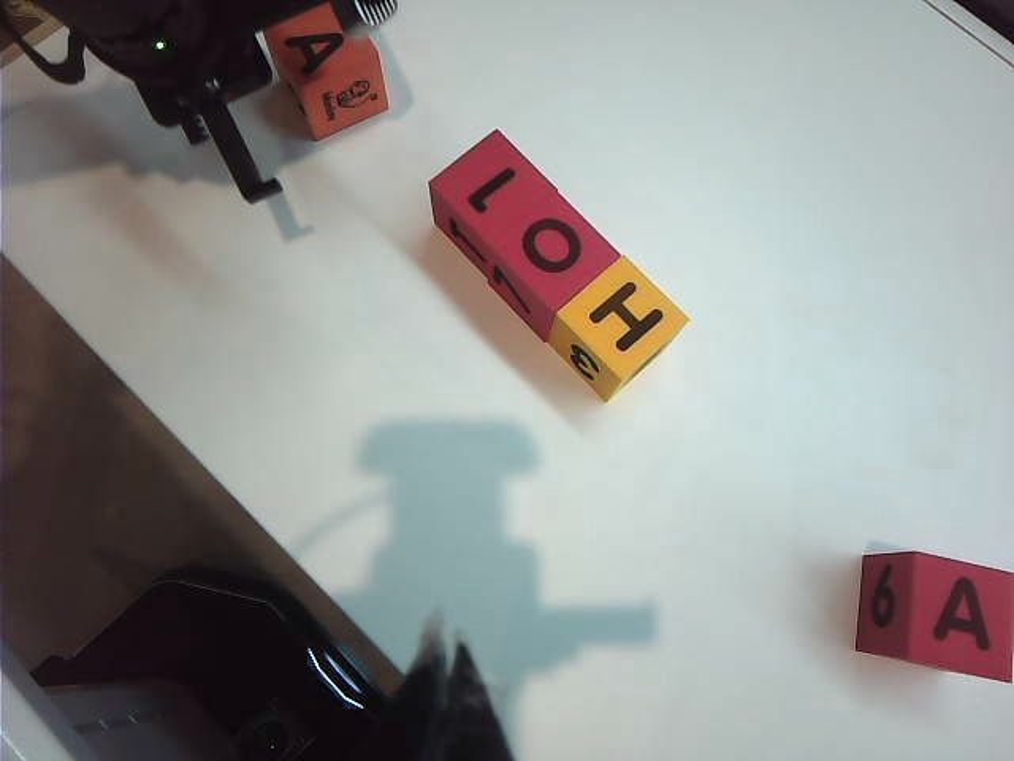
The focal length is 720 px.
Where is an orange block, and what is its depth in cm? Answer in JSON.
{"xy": [333, 72], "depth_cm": 39.9}
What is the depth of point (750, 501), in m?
0.40
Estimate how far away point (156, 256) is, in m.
0.42
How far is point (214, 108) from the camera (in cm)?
32.8
